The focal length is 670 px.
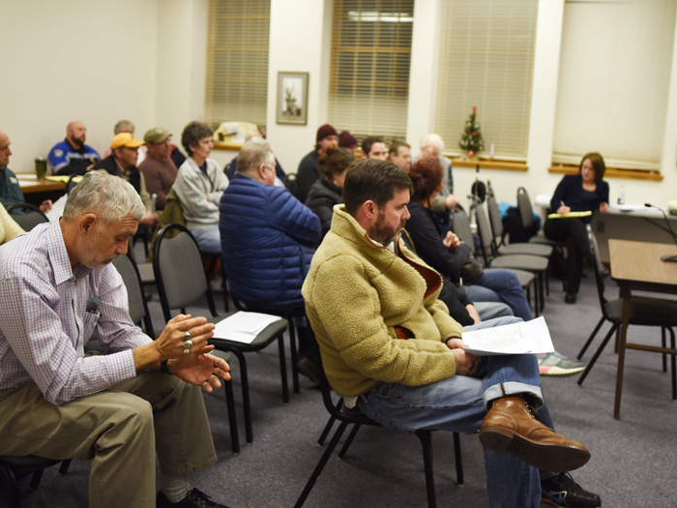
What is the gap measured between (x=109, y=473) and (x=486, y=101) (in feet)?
21.1

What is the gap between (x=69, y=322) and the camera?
6.17ft

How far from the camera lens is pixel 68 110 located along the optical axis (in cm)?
710

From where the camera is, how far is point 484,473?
2.61 meters

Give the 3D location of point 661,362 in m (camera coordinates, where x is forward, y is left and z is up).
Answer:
(3.97, -1.94, -0.65)

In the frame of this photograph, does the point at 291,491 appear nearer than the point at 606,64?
Yes

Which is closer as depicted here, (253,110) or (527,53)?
(527,53)

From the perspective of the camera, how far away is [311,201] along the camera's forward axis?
13.0ft

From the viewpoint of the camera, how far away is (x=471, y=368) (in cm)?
214

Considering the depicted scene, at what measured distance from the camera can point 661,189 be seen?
6702 mm

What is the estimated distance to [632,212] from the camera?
6.22m

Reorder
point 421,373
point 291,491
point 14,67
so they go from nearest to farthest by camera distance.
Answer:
1. point 421,373
2. point 291,491
3. point 14,67

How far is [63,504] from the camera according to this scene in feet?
7.46

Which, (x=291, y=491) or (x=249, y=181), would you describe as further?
(x=249, y=181)

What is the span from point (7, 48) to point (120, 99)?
165 centimetres

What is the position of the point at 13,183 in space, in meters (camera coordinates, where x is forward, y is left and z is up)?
(4.47, 2.14, 0.46)

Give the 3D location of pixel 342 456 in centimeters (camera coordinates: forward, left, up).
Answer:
(270, -2, -81)

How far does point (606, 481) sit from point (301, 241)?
5.89ft

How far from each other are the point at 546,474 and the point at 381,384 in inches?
29.1

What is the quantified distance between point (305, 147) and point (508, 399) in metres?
6.20

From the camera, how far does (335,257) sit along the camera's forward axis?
2005 mm

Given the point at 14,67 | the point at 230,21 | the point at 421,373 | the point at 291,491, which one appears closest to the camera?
the point at 421,373

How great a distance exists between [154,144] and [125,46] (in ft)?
9.03
